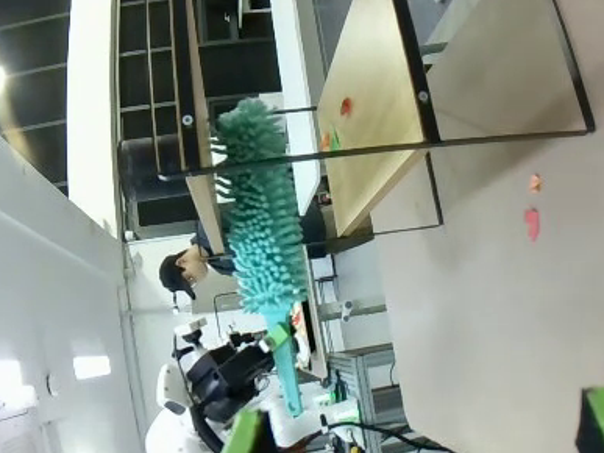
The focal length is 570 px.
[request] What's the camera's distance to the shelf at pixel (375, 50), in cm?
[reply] approximately 50.2 centimeters
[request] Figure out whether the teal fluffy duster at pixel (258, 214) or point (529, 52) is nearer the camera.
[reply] point (529, 52)
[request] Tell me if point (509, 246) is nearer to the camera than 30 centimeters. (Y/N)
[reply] N
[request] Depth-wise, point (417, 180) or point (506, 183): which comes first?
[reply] point (506, 183)
